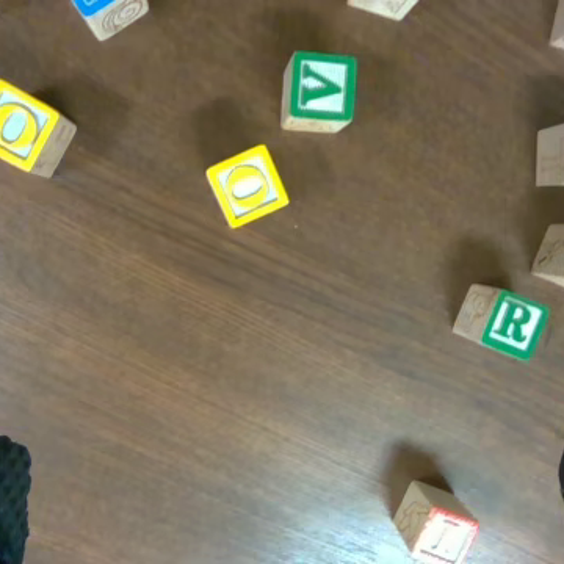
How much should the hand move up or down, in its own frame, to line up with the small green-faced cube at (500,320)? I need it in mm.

It's 60 millimetres down.

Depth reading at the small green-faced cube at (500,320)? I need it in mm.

Somewhere near 260 millimetres.

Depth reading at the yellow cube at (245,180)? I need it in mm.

Somewhere near 238 millimetres.

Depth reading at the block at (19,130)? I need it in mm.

Somewhere near 224 millimetres.

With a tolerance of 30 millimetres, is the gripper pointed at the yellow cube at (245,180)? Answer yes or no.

yes

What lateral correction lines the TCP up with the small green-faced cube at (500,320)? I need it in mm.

113 millimetres right, approximately.

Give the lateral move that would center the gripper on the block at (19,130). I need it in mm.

Should be 115 millimetres left.

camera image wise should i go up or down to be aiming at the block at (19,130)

Up, toward the block at (19,130).

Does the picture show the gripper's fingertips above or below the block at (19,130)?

The gripper's fingertips appear below the block at (19,130) in the picture.

